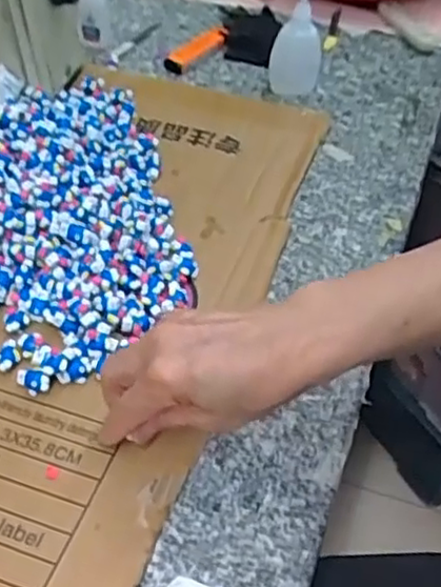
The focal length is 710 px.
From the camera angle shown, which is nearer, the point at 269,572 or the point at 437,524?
the point at 269,572

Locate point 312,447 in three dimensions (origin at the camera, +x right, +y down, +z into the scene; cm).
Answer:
(5.6, 9.5, 43.2)

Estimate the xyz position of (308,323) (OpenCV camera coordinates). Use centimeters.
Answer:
(4.5, 1.6, 36.7)

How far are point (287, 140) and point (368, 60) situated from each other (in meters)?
0.177

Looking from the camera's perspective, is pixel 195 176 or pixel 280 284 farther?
pixel 195 176

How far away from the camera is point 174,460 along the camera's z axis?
41.7 cm

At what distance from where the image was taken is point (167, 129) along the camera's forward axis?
2.121 ft

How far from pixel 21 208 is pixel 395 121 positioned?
0.350m

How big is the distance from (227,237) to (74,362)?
17.1 cm

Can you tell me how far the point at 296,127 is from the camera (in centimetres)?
64.7

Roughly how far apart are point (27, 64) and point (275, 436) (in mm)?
383

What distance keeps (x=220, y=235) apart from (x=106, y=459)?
0.700 feet

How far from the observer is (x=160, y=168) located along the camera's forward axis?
23.32 inches

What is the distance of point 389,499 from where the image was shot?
1205 mm

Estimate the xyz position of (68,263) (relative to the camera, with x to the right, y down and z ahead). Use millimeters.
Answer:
(-107, -21, 502)

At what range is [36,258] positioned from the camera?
495mm

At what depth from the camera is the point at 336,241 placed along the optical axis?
1.838ft

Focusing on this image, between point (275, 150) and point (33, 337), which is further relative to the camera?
point (275, 150)

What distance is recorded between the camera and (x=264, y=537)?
15.36 inches

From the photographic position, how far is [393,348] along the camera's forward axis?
36.6cm

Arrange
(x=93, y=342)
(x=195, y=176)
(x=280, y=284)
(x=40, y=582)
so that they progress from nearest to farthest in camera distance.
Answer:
(x=40, y=582) → (x=93, y=342) → (x=280, y=284) → (x=195, y=176)

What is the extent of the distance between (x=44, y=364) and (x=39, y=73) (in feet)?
0.979

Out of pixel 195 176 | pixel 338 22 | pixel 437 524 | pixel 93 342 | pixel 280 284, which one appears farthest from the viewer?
pixel 437 524
